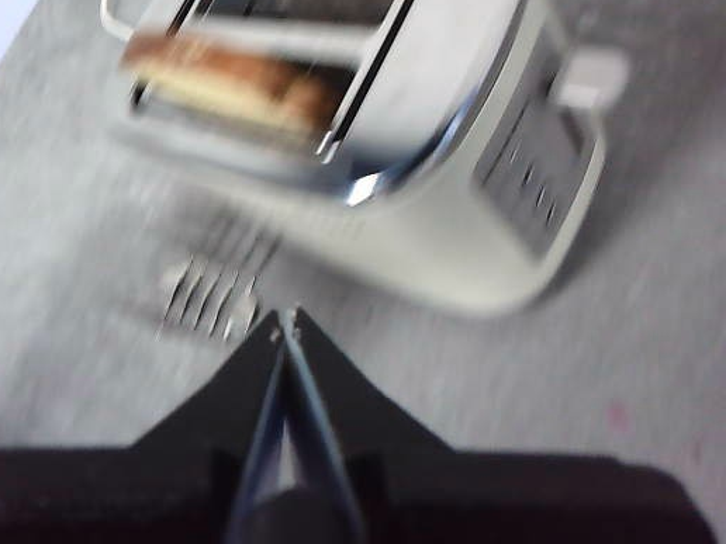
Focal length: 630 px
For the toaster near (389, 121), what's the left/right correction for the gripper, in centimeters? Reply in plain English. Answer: The off-center distance of the toaster near (389, 121) from the gripper centerline is 4.1 cm right.
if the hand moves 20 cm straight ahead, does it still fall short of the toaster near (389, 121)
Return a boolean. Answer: False
